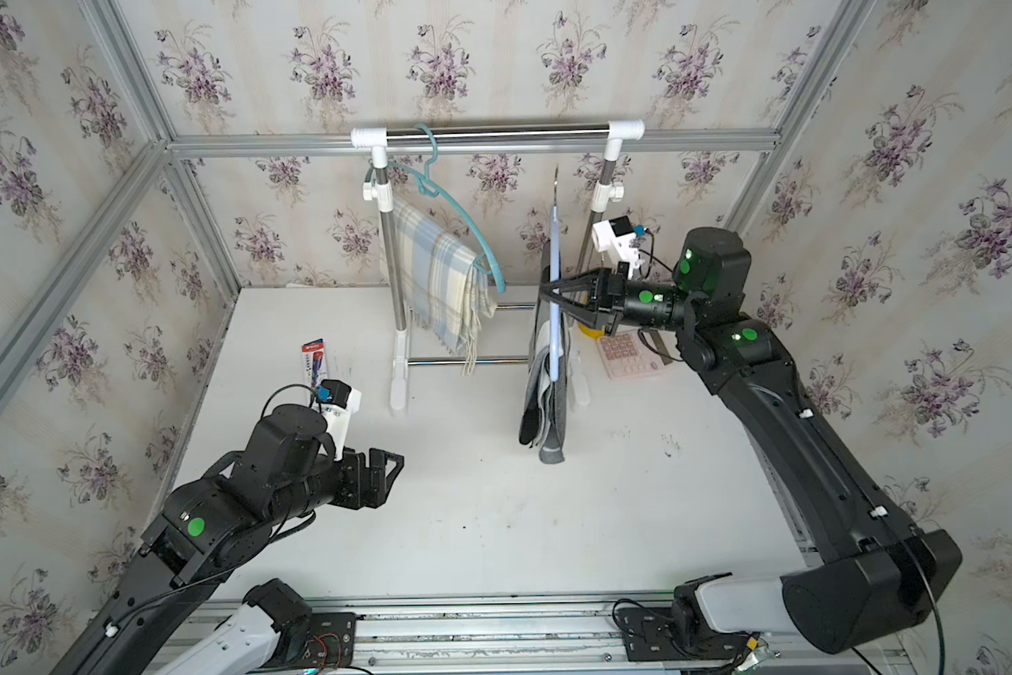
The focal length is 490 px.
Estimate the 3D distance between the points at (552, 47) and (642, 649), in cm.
99.1
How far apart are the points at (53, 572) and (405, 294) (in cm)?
69.4
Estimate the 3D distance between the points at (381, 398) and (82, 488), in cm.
50.7
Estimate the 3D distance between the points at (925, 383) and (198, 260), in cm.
134.9
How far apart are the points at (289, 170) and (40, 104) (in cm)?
42.2
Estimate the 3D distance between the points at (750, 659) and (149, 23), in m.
1.36
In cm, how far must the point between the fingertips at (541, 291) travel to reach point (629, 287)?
10.9
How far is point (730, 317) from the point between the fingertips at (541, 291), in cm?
21.8
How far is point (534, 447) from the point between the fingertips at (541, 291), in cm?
27.9
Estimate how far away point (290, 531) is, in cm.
57.0
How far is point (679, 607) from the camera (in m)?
0.67
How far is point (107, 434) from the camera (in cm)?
82.4
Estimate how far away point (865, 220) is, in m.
0.82
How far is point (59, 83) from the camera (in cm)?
72.7
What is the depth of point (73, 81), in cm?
74.9
